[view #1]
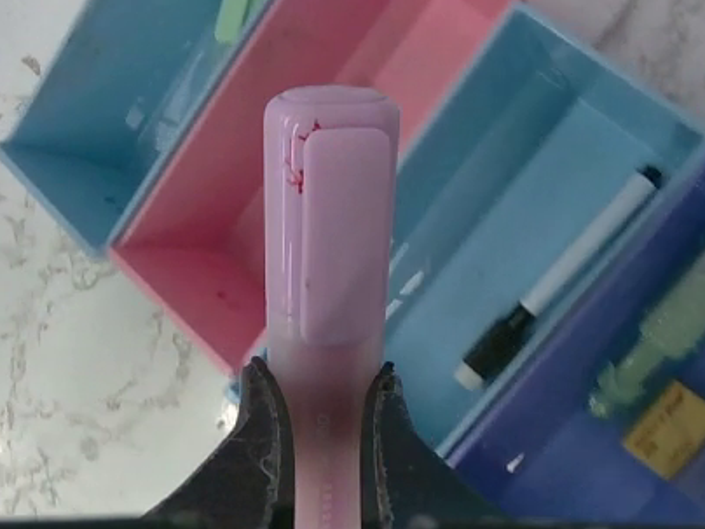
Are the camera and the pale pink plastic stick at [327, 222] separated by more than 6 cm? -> Yes.
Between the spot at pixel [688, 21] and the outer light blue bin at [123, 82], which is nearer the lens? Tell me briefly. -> The spot at pixel [688, 21] is the nearer one.
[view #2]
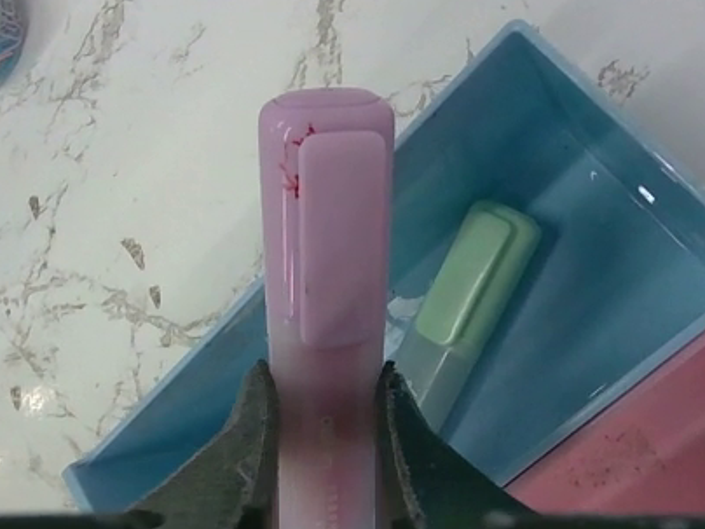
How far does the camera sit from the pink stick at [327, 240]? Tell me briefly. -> Close to 11.7 cm.
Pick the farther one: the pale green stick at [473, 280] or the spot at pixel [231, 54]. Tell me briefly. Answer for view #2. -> The spot at pixel [231, 54], it's more distant.
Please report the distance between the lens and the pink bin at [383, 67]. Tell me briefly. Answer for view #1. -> The camera is 30.5 cm from the pink bin at [383, 67].
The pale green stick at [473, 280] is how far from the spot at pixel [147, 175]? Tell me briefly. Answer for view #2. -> Roughly 14.9 cm.
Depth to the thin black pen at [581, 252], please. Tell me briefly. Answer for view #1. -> The depth is 26.8 cm.
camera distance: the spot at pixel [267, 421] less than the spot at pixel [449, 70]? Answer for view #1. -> Yes.
